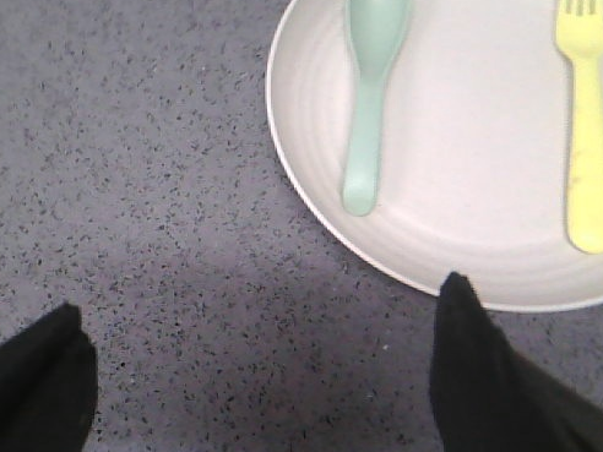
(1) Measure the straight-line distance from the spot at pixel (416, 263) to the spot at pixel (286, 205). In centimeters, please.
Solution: Somewhere around 7 cm.
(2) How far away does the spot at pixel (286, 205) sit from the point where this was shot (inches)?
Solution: The depth is 12 in.
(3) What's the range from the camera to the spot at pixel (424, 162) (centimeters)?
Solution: It's roughly 32 cm from the lens.
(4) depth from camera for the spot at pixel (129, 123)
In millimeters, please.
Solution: 336 mm or so.
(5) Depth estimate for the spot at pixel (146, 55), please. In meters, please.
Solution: Maybe 0.35 m.
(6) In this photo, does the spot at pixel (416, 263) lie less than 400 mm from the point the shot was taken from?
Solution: Yep.
